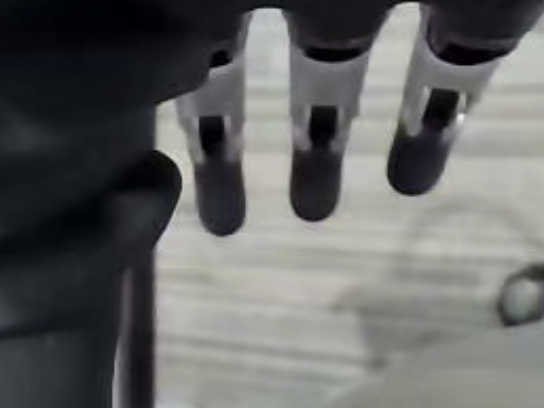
Prompt: What's the camera depth reading for pixel (172, 43)? Round it. Use a full sentence.
Response: The camera's distance to pixel (172, 43) comes out to 6 centimeters.

Prompt: Where along the depth axis is pixel (45, 390), counting from the camera? Round it. Use a full sentence.
Response: The camera sees pixel (45, 390) at a depth of 6 centimeters.

Prompt: From the camera, how far is pixel (284, 332)? Round it. Use a full sentence.
Response: The z-distance from the camera to pixel (284, 332) is 62 centimeters.

Prompt: Can you tell how far pixel (30, 341) is from the camera? Round it. Use a full sentence.
Response: The estimated depth of pixel (30, 341) from the camera is 6 centimeters.

